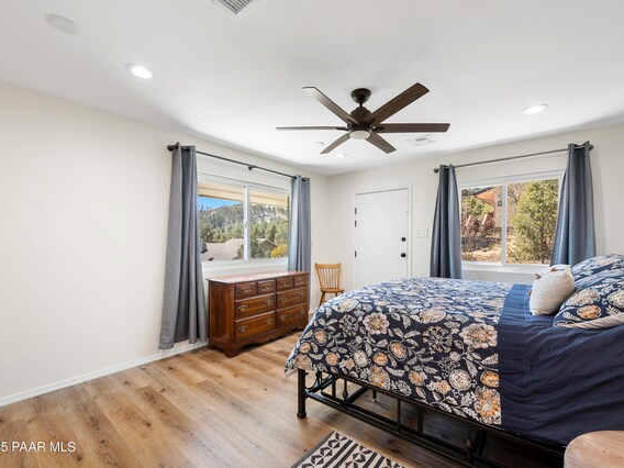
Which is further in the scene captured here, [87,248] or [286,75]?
[87,248]

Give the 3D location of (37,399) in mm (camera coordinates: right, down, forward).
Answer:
(-2135, 1291, 2331)

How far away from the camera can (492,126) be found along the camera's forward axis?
2970 mm

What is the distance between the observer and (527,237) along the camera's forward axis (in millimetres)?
3440

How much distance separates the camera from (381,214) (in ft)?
15.1

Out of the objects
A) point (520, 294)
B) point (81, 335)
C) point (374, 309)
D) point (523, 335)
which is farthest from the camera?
point (81, 335)

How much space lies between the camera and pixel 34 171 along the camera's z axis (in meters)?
2.41

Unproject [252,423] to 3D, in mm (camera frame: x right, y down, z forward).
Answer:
(-401, 1279, 1974)

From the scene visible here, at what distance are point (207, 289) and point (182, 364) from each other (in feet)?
2.69

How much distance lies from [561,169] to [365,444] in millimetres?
3488

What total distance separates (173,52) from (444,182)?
3.31 metres

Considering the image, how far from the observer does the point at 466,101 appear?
8.00 feet

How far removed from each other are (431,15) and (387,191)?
10.2 ft

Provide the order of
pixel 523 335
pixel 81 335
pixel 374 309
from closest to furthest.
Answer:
pixel 523 335
pixel 374 309
pixel 81 335

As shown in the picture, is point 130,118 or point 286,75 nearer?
point 286,75

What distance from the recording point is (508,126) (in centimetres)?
297

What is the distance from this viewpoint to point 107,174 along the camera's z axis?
9.15 feet

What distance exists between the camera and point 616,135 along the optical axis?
9.39 ft

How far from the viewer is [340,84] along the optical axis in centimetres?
218

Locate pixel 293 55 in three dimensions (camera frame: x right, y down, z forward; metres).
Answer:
(-0.11, -1.15, 1.88)

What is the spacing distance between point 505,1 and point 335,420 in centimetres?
263

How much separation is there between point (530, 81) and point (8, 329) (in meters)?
4.36

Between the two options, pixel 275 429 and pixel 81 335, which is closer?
pixel 275 429
